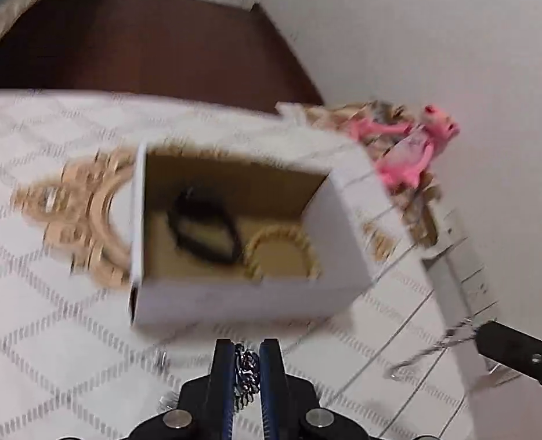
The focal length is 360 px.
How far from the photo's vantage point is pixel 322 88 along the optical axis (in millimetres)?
1432

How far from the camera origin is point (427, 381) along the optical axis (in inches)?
12.20

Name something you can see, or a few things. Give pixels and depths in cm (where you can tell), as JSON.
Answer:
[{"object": "open white cardboard box", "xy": [241, 305], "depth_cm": 24.6}, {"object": "beaded gold bracelet", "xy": [278, 253]}, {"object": "black bracelet", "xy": [203, 233]}, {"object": "thick silver chain", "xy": [246, 377]}]

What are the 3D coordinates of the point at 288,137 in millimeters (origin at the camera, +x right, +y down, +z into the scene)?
(24, -111, 467)

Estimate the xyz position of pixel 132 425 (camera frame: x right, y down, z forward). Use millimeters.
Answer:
(-91, 136, 195)

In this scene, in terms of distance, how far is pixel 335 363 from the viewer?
11.24 inches

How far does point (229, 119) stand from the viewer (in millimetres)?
442

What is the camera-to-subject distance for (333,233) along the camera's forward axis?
0.319m

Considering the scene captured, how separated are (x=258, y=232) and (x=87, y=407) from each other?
0.213m

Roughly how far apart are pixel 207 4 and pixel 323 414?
2425 millimetres

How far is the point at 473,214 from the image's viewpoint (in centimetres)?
76.5

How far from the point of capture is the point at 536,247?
1.978ft

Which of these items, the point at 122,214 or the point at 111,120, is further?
the point at 111,120

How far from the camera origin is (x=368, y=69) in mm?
1148

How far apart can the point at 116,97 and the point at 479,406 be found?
0.947 m

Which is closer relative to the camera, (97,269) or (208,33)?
(97,269)

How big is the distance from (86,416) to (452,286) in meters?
0.848

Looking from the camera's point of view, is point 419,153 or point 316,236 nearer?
point 316,236
